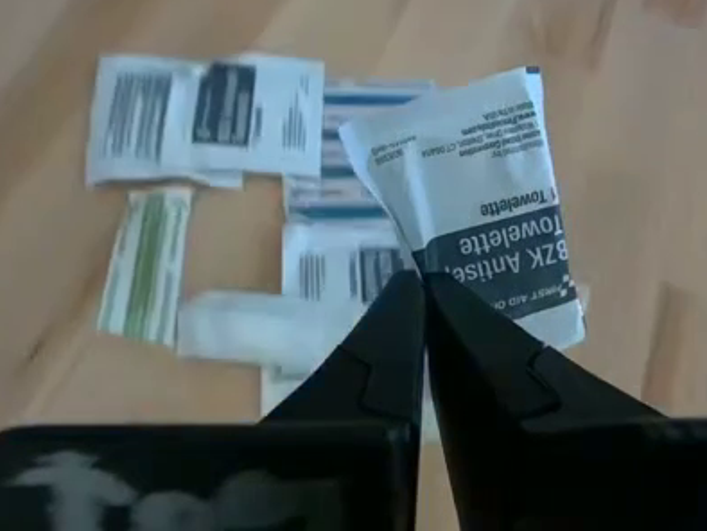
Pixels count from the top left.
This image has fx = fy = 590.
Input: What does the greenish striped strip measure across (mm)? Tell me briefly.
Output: Best guess: 23 millimeters.
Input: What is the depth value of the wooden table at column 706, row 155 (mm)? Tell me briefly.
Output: Its depth is about 237 millimeters.
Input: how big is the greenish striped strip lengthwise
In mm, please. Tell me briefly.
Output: around 50 millimeters
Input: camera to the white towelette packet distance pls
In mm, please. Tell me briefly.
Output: Close to 110 millimeters.
